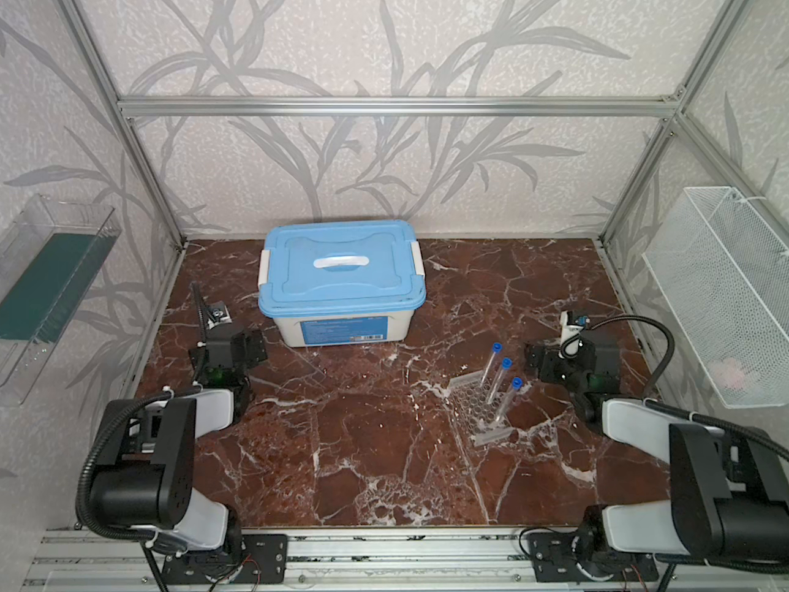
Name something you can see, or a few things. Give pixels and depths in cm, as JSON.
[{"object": "clear acrylic test tube rack", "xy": [488, 423], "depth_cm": 90.0}, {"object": "pink item in basket", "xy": [729, 372], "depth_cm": 74.0}, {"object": "white wire mesh basket", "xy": [758, 309], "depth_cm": 64.7}]
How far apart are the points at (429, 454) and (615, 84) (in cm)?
85.8
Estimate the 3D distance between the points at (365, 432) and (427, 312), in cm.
32.6
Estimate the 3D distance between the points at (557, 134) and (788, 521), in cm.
83.7
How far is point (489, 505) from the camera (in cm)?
81.1
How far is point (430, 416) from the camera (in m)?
0.917
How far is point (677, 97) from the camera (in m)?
0.950
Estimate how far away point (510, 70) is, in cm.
93.4
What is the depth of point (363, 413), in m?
0.919
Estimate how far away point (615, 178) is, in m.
1.143
